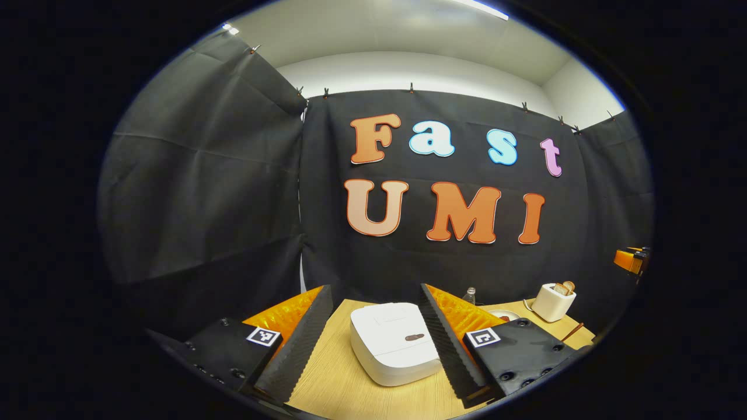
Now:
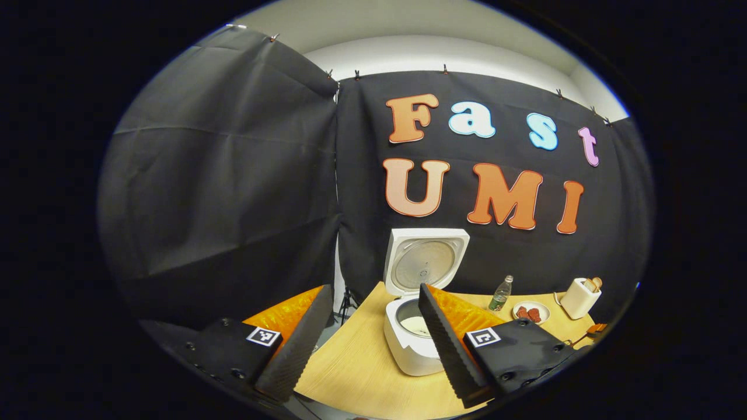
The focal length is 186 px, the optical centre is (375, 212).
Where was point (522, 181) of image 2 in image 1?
[480, 197]
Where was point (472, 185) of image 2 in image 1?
[431, 204]
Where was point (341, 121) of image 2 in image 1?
[306, 140]
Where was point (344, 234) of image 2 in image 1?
[307, 254]
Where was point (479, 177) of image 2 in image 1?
[437, 196]
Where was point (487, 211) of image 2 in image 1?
[446, 228]
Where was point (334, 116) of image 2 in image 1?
[300, 136]
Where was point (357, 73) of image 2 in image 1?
[326, 91]
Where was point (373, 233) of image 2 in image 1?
[336, 252]
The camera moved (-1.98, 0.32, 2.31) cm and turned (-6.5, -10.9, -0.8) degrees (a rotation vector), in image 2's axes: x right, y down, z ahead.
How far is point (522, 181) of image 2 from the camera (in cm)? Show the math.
Match in image 1: (480, 197)
Lens distortion: too large to triangulate
Depth ~ 66.3 cm
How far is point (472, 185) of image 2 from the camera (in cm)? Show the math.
Match in image 1: (431, 204)
Lens distortion: too large to triangulate
Depth ~ 78.5 cm
